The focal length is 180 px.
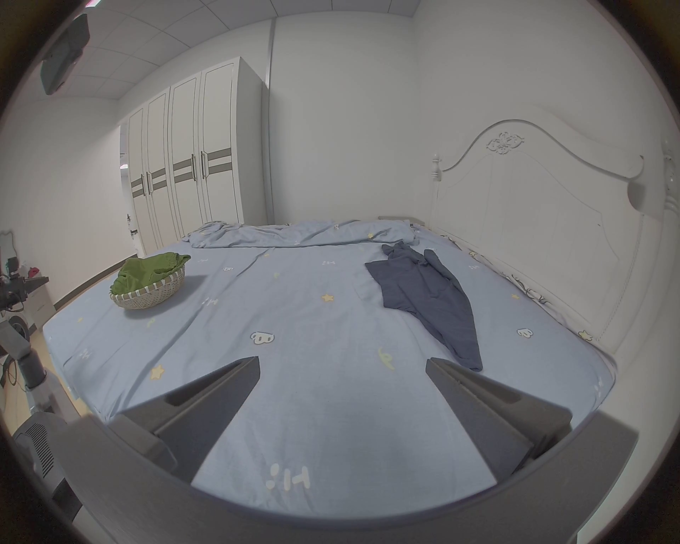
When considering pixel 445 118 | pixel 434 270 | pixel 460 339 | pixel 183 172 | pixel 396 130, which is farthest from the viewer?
pixel 396 130

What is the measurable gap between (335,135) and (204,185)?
131.1cm

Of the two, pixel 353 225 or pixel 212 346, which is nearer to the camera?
pixel 212 346

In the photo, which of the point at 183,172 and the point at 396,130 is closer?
the point at 183,172

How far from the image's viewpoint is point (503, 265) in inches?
24.37

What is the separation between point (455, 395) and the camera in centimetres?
6.2

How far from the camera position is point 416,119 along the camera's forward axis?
1.44 m

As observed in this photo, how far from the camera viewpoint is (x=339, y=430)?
0.631 ft

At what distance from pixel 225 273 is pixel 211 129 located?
1.44 meters

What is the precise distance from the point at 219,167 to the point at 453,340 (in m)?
1.83

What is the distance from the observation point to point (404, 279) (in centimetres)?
55.3

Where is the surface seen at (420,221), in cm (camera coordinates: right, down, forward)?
(77.1, -48.5, 163.6)

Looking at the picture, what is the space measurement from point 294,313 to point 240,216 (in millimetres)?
1362

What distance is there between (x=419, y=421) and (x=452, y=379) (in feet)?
0.70

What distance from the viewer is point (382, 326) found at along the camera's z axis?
38.1 cm

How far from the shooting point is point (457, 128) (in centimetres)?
82.6

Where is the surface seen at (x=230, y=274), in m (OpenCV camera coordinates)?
(-0.400, 0.008, 0.609)

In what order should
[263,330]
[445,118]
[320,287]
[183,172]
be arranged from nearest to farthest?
[263,330] → [320,287] → [445,118] → [183,172]

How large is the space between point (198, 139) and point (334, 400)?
2.00m

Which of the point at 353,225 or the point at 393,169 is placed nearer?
the point at 353,225

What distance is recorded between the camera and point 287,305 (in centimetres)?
45.0

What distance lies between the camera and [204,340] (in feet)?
1.05

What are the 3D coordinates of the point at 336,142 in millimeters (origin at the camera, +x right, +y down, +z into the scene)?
(-29, -1279, 1580)
